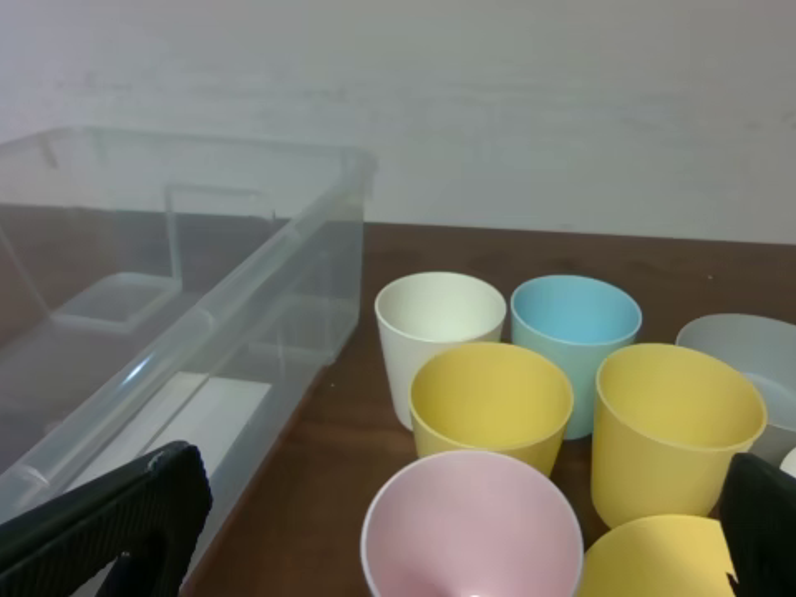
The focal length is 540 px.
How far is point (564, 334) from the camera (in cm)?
36.4
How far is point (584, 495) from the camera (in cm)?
30.1
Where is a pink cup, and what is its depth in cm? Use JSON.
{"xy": [470, 531], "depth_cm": 23.0}
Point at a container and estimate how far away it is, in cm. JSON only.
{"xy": [146, 256], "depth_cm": 46.8}
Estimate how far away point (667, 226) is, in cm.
59.7
